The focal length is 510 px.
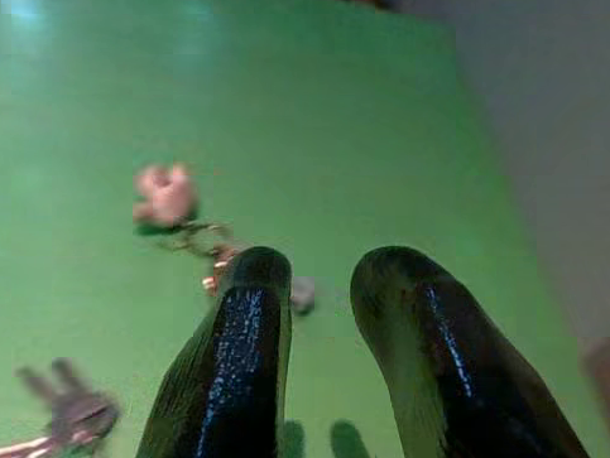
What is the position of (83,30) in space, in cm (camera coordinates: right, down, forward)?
(-18.6, -16.6, 42.5)

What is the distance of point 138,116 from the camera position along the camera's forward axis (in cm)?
36.4

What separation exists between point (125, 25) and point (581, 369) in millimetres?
435

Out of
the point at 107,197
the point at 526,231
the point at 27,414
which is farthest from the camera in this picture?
the point at 526,231

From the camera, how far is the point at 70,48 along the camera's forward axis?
1.327 ft

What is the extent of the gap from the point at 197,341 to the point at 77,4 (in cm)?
47.6

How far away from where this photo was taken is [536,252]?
14.08 inches

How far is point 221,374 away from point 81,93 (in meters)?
0.36

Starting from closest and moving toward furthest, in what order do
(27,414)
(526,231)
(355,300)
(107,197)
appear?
1. (355,300)
2. (27,414)
3. (107,197)
4. (526,231)

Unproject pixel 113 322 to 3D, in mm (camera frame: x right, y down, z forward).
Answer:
(-96, 47, 254)

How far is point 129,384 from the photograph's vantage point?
23.4cm

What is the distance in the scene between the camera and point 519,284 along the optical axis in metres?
0.33

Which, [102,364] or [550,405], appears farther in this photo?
[102,364]

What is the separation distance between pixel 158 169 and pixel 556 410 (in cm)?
26.6

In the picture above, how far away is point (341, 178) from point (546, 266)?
0.497 ft

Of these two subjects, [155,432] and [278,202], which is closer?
[155,432]

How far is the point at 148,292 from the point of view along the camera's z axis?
0.27 meters

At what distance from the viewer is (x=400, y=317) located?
0.265 ft

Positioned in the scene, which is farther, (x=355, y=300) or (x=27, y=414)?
(x=27, y=414)

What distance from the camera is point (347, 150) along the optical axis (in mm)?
391

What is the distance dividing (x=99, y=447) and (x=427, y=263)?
0.613 feet

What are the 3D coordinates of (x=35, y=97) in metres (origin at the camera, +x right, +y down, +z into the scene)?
(-0.190, -0.092, 0.357)

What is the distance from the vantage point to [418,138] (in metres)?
0.42
